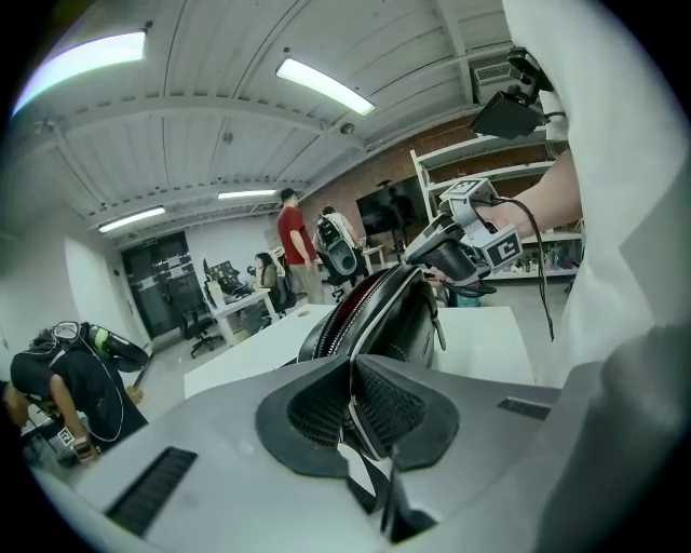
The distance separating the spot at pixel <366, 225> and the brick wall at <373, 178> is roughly 1.0 m.
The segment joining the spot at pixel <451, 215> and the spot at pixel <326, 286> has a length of 3.9 m.
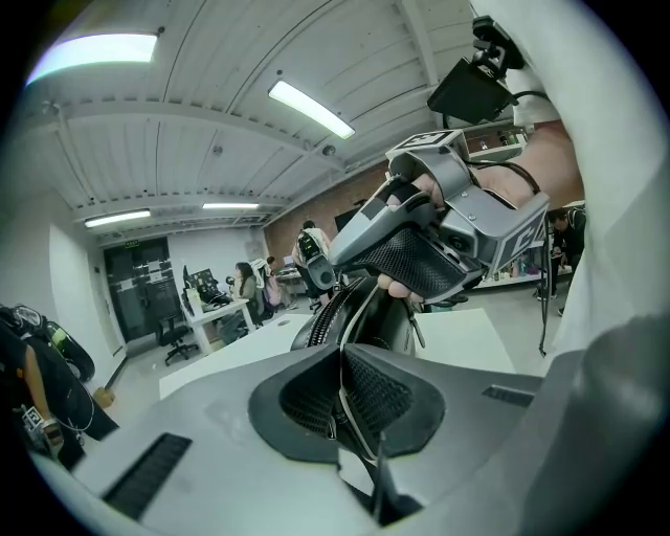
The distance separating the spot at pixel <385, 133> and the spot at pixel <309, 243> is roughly 2.3 m.
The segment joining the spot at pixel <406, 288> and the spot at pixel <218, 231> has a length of 5.1 m.
